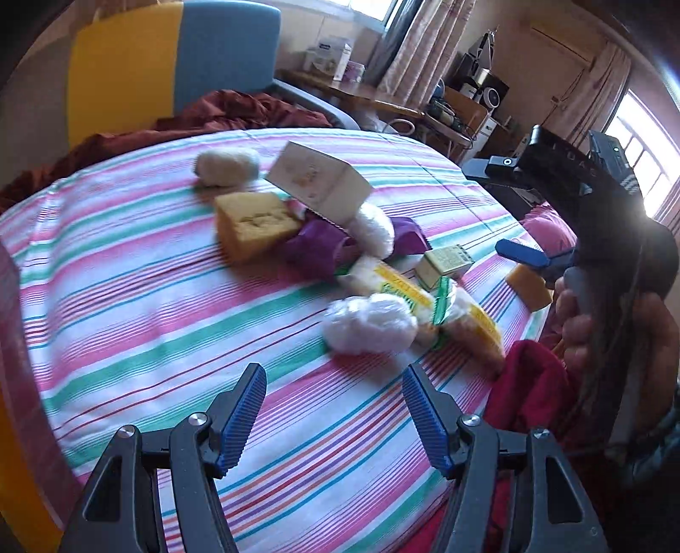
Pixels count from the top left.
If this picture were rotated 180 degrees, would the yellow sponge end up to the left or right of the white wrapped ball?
Right
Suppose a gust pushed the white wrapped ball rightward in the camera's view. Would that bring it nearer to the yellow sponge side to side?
No
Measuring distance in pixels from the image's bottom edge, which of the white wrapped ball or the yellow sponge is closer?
The white wrapped ball
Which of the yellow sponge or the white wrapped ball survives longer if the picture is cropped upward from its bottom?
The yellow sponge
